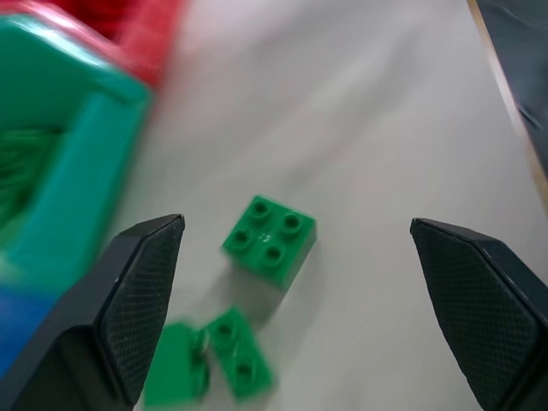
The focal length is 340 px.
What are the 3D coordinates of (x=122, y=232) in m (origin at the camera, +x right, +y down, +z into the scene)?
(-0.036, 0.006, 0.080)

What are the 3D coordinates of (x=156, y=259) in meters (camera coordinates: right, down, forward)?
(-0.027, 0.012, 0.078)

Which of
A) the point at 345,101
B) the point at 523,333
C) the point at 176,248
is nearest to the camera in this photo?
the point at 523,333

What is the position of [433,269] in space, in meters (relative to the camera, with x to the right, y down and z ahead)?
(0.043, 0.017, 0.090)

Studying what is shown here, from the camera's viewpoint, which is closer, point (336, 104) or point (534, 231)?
point (534, 231)

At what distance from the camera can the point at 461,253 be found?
0.253ft

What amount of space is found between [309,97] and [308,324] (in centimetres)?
14.3

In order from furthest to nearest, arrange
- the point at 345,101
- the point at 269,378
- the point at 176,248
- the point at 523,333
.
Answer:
the point at 345,101, the point at 269,378, the point at 176,248, the point at 523,333

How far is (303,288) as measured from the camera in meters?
0.157

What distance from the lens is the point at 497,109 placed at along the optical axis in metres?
0.188

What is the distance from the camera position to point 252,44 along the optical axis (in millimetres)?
261

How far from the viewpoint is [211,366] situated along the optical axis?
14.5cm

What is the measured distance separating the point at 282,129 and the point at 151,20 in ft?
0.416

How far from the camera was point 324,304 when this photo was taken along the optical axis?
0.498ft

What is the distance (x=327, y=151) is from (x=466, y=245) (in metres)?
0.126

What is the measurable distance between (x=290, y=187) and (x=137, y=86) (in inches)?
4.25

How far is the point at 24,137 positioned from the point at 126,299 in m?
0.216

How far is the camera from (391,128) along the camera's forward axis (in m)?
0.194

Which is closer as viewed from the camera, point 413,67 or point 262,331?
point 262,331

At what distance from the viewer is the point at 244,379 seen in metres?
0.135

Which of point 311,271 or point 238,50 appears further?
point 238,50

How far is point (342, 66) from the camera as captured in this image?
9.00 inches

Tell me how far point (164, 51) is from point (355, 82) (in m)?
0.135
